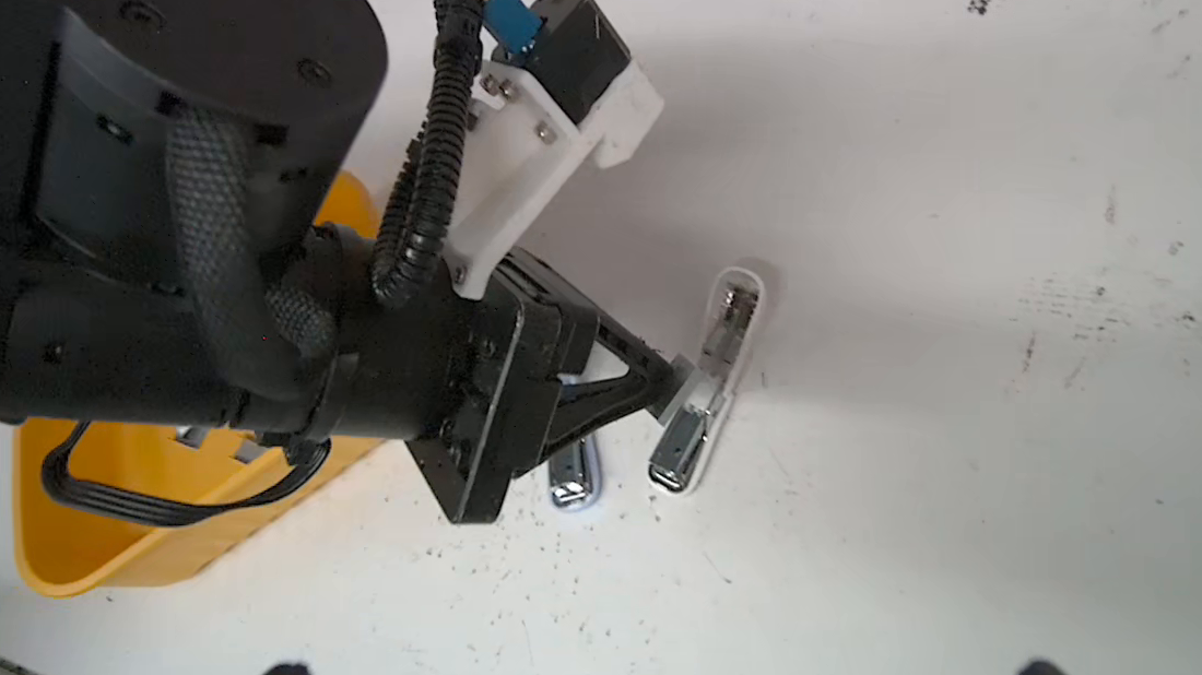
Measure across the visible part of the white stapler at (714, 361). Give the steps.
Actual size ~ 12.0 cm
Edges: (666, 490), (749, 271)
Size in pixels = sqrt((749 - 666)**2 + (490 - 271)**2) = 234 px
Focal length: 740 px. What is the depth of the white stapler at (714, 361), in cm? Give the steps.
Depth = focal length * actual size / size in pixels = 740 * 12.0 / 234 = 37.9 cm
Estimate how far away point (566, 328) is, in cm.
21.2
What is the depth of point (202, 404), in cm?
18.2
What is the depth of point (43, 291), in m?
0.151
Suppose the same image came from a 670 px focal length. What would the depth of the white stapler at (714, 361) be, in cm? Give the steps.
Depth = focal length * actual size / size in pixels = 670 * 12.0 / 234 = 34.4 cm
